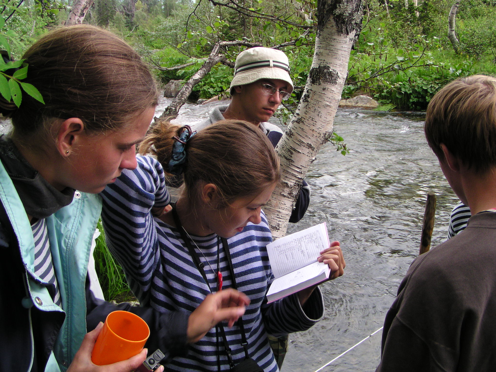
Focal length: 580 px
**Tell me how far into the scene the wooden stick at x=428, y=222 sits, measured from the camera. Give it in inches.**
69.7 inches.

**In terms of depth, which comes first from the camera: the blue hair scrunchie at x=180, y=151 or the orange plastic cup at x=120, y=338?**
The orange plastic cup.

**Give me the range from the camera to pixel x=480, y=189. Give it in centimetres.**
103.4 centimetres.

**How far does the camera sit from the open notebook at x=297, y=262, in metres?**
1.251 metres.

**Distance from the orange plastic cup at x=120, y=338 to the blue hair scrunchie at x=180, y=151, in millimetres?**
444 millimetres.

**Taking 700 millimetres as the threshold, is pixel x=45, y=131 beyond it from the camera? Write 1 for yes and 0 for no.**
1

